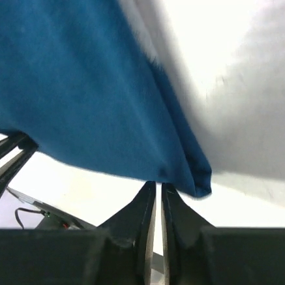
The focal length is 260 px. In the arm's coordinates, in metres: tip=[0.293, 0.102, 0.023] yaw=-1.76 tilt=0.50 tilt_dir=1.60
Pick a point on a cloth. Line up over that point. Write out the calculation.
Cloth: pixel (73, 84)
Where the gripper would land: (163, 181)
Offset right in the image: about -0.051 m
Offset up in the image: about 0.050 m
Image right, in the arm's axes = (cos(yaw), sin(yaw)) = (cos(-1.76), sin(-1.76)) = (-0.188, -0.982)
Image up, in the arm's axes = (-sin(yaw), cos(yaw)) = (0.982, -0.188)
Move = offset right * image right + offset up * image up = -0.051 * (-0.188, -0.982) + 0.050 * (0.982, -0.188) = (0.059, 0.041) m
Target = tip + move = (0.293, 0.102) + (0.059, 0.041) = (0.352, 0.143) m
Length of the move = sqrt(0.059^2 + 0.041^2) = 0.072 m
Lined up to begin with (within 0.02 m)? 0.072 >= 0.02, so no
